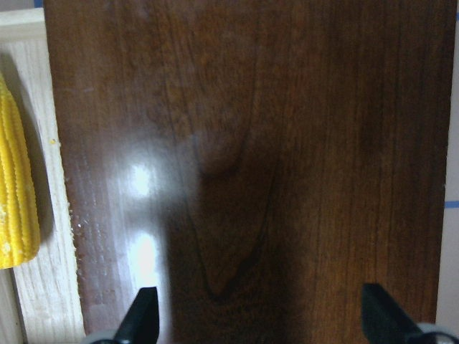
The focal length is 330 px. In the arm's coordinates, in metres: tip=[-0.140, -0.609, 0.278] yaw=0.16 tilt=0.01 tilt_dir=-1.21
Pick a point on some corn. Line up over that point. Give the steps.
Corn: at (19, 229)
Where the gripper would land: (249, 241)
Offset right in the picture ≈ -0.197 m
Offset up in the picture ≈ -0.003 m
Picture right, in the arm's axes = (cos(yaw), sin(yaw)) = (cos(0.16), sin(0.16)) = (0.987, 0.159)
Picture up, in the arm's axes = (-sin(yaw), cos(yaw)) = (-0.159, 0.987)
Move = offset right × picture right + offset up × picture up = -0.197 × (0.987, 0.159) + (-0.003) × (-0.159, 0.987) = (-0.194, -0.034) m
Goal = tip + move = (-0.140, -0.609) + (-0.194, -0.034) = (-0.334, -0.643) m
Distance to move = √((-0.194)² + (-0.034)²) = 0.197 m
Lined up before moving (within 0.02 m)? 0.197 ≥ 0.02, so no
